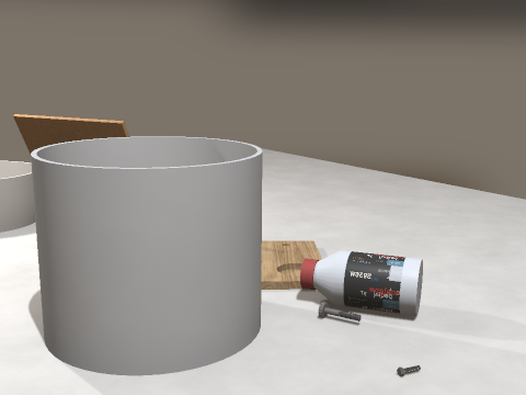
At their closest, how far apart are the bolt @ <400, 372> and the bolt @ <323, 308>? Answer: 9 cm
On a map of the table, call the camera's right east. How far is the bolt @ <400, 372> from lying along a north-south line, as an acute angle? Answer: 67 degrees
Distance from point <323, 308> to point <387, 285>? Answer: 6 cm
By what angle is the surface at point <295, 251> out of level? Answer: 0 degrees
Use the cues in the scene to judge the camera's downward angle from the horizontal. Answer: 12 degrees
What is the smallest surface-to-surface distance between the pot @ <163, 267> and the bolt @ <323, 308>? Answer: 5 cm
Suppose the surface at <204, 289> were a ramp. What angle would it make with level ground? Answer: 90 degrees
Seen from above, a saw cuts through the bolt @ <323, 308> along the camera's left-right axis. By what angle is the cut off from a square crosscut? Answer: 59 degrees
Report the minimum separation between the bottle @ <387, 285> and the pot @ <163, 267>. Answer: 5 cm
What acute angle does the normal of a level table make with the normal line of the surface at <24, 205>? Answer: 85 degrees
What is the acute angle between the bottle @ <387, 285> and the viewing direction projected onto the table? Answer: 70 degrees
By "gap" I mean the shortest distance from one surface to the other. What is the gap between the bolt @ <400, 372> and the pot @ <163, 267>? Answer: 13 cm
